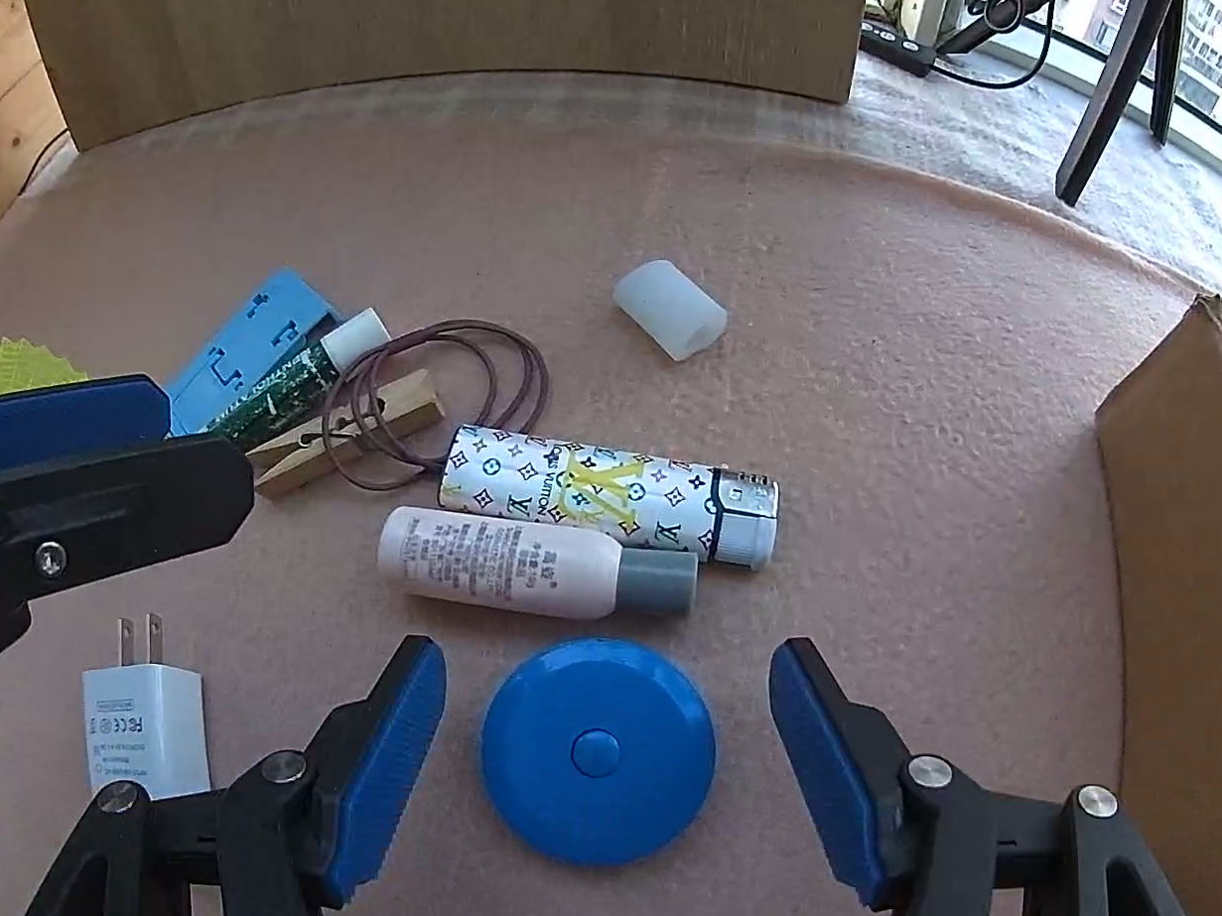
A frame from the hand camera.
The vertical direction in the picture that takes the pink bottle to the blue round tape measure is down.
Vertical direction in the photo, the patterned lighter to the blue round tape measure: down.
